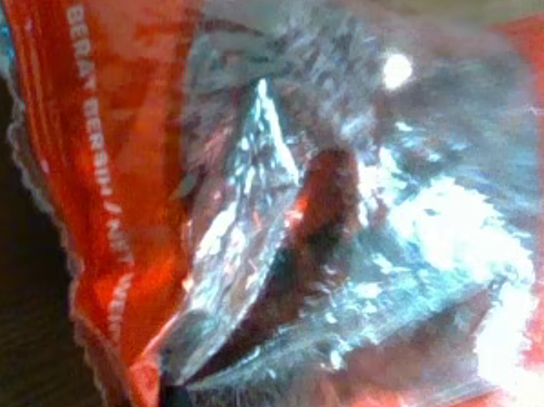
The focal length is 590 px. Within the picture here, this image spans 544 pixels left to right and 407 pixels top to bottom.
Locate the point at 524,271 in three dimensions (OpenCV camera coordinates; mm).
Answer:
(56, 15, 145)

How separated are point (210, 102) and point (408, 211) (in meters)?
0.048

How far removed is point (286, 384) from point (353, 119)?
5.0cm

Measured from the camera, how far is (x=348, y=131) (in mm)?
113

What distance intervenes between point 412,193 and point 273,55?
0.134ft

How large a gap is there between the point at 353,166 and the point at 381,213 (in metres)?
0.011

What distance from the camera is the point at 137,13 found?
89 millimetres

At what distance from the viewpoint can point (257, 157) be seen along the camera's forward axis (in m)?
0.100

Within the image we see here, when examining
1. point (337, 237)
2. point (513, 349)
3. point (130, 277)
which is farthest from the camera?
point (513, 349)

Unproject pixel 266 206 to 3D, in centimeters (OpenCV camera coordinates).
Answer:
(-0.1, 0.0, 10.2)

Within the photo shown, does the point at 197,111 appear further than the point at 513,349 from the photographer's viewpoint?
No

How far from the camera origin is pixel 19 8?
8.2 cm

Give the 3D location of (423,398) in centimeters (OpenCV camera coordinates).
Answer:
(3.0, 4.0, 12.7)

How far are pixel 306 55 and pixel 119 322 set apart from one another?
0.056 meters

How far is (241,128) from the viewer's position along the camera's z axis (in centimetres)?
9.9

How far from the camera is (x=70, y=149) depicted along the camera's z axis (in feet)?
0.281

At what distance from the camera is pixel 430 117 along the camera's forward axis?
0.126 meters

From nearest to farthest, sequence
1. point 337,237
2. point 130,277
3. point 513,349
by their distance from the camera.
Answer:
point 130,277 < point 337,237 < point 513,349

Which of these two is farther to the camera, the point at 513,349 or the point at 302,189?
the point at 513,349

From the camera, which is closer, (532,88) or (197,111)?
(197,111)

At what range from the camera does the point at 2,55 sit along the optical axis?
0.279 feet

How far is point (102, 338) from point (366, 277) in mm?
54

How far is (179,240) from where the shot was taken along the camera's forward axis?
0.092 m
